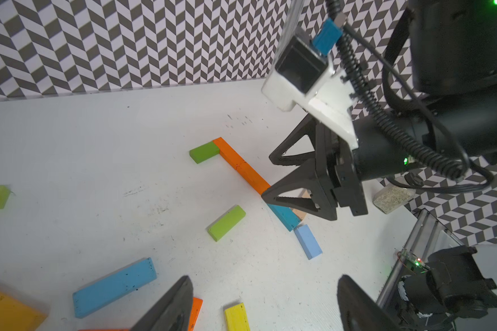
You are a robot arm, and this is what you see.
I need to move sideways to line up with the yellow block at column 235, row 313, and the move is three centimetres to the left.
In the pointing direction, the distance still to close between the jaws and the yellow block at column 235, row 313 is nine centimetres.
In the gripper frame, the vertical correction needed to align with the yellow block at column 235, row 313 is twenty centimetres down.
